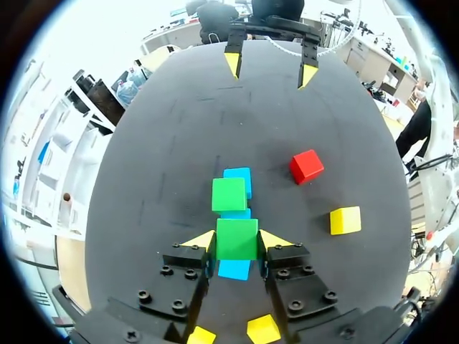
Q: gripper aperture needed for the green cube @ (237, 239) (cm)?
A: 2.8 cm
